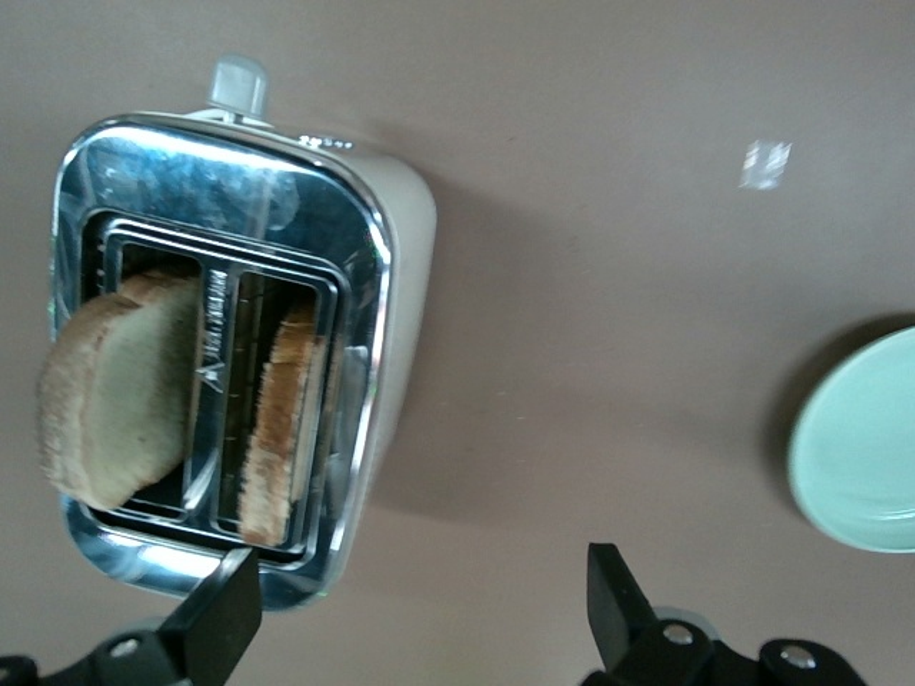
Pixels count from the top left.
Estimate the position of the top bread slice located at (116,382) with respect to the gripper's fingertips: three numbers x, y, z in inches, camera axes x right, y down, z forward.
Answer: (-5.3, -1.9, 2.6)
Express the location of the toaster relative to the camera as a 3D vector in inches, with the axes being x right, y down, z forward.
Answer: (-2.9, -2.2, 8.9)
